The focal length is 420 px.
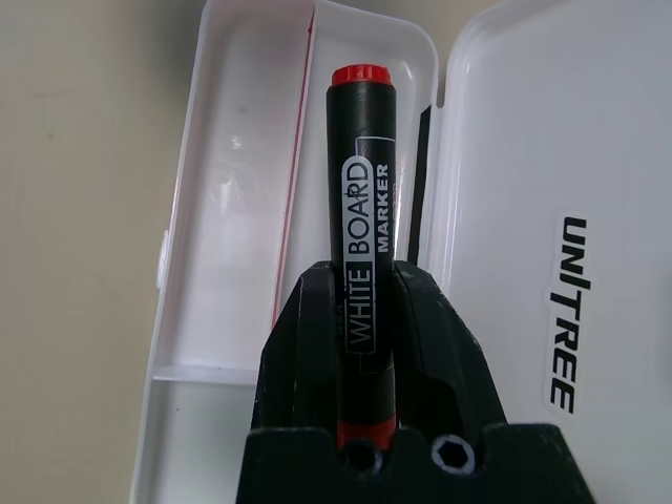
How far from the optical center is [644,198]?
0.10 meters

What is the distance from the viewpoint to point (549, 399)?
11.5 cm

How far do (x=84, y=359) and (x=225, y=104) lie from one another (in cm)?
10.0

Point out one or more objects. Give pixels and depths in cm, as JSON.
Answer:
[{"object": "red marker", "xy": [359, 200], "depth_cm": 10.1}]

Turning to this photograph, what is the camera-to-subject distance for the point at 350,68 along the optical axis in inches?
3.93

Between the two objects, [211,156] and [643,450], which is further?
[211,156]

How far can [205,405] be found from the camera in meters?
0.14

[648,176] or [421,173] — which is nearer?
[648,176]

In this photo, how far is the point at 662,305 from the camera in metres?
0.10

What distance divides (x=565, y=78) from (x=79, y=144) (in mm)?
160

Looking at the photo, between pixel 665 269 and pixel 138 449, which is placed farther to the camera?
pixel 138 449

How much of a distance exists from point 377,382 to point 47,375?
10.8 cm

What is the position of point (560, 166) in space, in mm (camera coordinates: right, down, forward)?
(69, -26, 122)

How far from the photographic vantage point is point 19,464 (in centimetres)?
13.0

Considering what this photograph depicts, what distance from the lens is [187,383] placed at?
0.14 metres

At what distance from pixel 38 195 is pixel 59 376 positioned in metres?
0.06

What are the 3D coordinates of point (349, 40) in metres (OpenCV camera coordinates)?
(0.008, -0.082, 0.159)

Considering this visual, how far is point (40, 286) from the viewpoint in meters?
0.13
